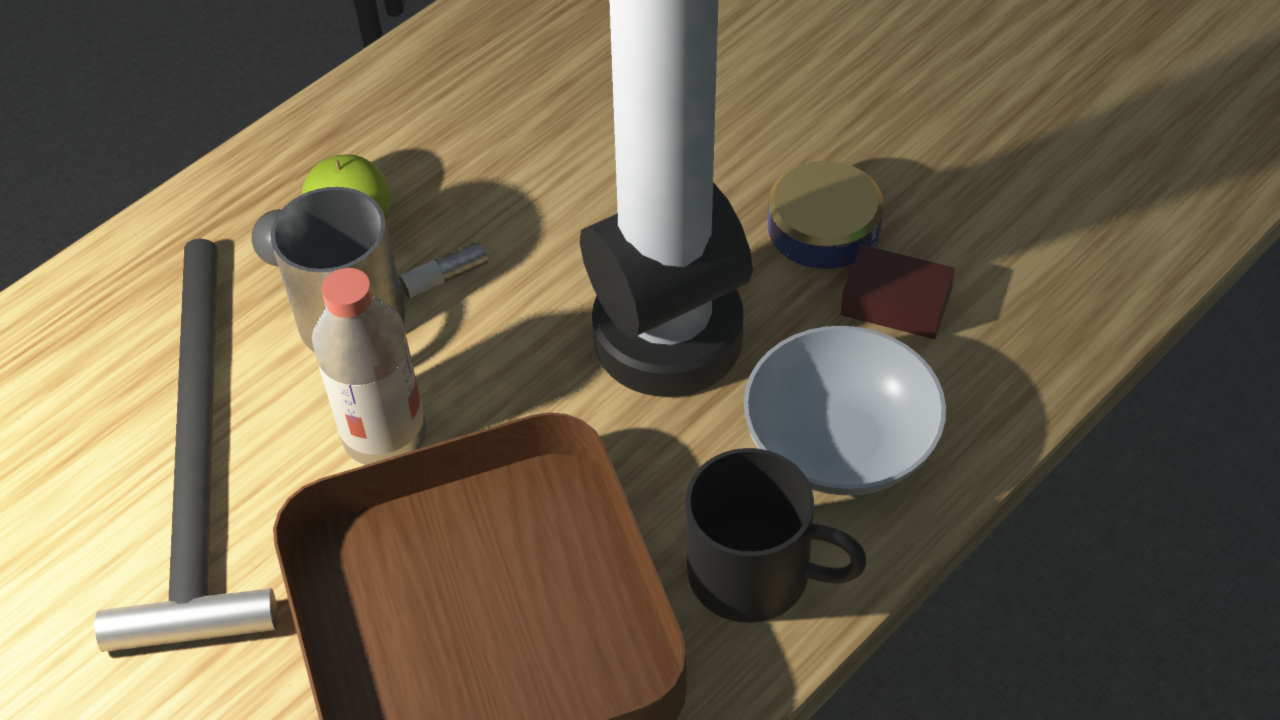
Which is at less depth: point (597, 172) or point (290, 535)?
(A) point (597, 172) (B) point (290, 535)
B
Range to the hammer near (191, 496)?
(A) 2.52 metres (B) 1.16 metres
B
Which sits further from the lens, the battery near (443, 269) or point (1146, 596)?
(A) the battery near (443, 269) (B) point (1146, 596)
B
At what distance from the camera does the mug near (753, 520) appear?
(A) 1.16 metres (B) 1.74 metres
A
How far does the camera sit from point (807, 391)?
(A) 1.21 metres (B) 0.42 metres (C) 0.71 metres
A
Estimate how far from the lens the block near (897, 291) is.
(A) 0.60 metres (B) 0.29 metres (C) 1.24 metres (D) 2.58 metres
C
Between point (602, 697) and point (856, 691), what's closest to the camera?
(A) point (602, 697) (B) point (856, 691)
A
